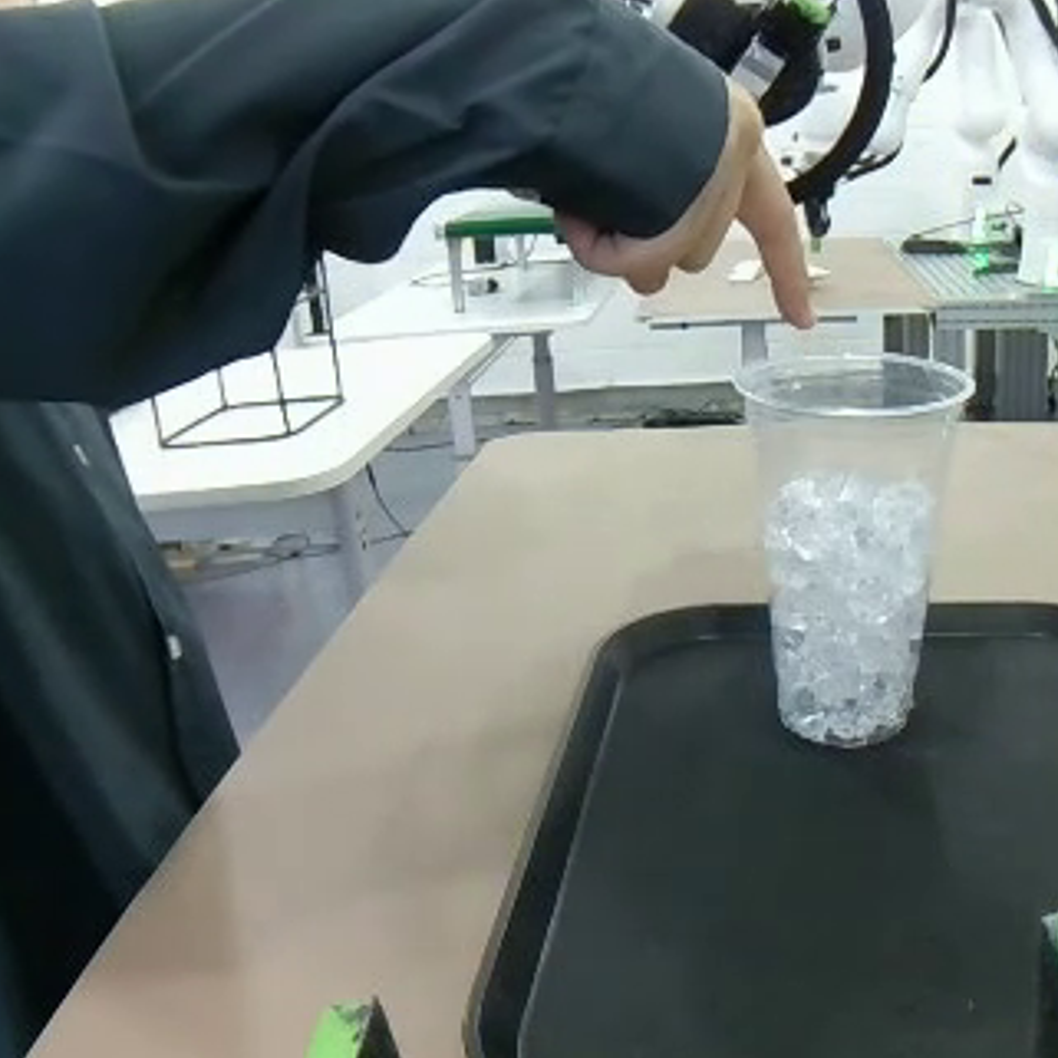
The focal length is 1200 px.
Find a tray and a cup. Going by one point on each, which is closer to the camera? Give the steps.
Tray: at (763, 957), depth: about 37.7 cm
Cup: at (852, 430), depth: about 41.6 cm
Depths: 37.7 < 41.6
Answer: tray
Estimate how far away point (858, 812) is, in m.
0.45
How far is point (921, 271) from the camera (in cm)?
250.8
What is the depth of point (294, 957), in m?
0.39
